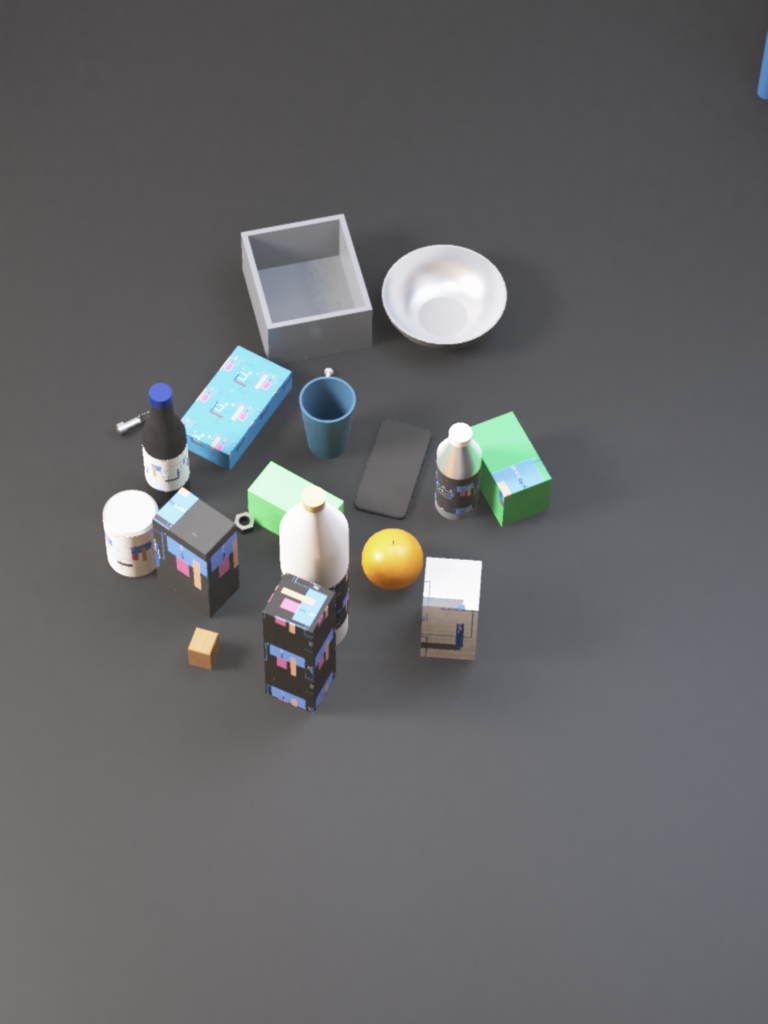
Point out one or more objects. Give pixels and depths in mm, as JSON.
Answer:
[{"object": "box", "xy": [450, 608], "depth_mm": 3924}, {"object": "can", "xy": [130, 532], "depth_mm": 4005}]

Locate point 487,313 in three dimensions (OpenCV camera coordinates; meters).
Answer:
(0.148, -0.285, 4.326)

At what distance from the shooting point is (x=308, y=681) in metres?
3.92

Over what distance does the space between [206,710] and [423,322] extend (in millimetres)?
701

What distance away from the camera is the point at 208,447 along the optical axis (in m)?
4.18

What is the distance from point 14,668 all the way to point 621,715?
80.9 centimetres

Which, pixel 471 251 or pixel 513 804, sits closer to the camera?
pixel 513 804

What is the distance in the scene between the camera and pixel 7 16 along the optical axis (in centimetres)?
465.1

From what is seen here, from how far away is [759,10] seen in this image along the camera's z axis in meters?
4.68

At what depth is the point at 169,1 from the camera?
15.327 ft

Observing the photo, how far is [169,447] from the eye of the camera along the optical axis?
4.04m

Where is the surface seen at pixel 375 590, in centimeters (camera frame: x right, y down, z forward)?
(-1.2, 10.6, 408.9)

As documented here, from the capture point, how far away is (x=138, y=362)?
4.29 metres

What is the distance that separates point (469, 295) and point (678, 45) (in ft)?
1.94

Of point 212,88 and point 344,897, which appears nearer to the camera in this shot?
point 344,897

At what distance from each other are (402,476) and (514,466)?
0.552 feet

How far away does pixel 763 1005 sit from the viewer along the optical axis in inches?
148.15

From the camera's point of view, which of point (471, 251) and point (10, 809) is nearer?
point (10, 809)
